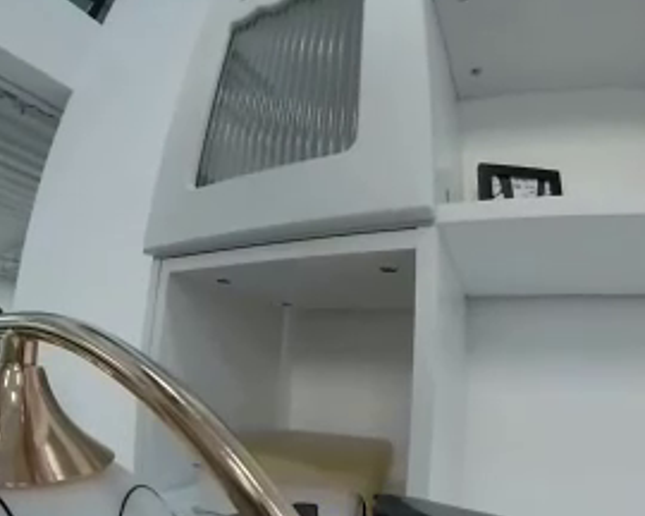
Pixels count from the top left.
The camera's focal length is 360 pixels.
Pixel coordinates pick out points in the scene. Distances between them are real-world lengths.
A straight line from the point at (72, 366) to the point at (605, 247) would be 116.0 centimeters long.
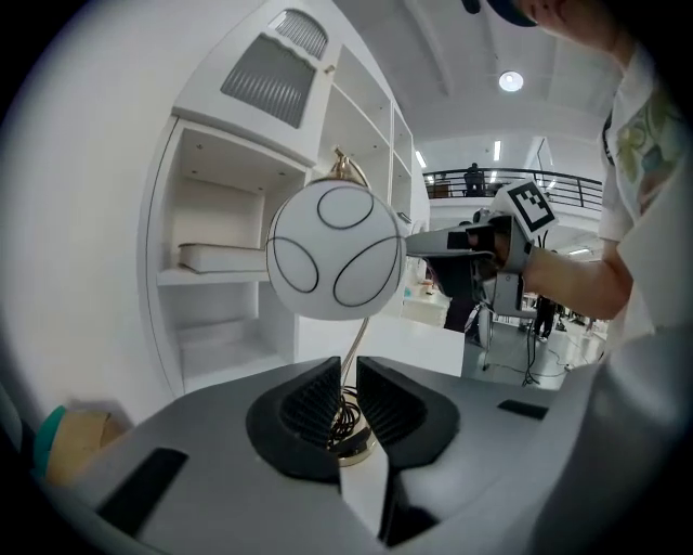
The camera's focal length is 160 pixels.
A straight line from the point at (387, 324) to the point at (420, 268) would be 150.5 centimeters long.
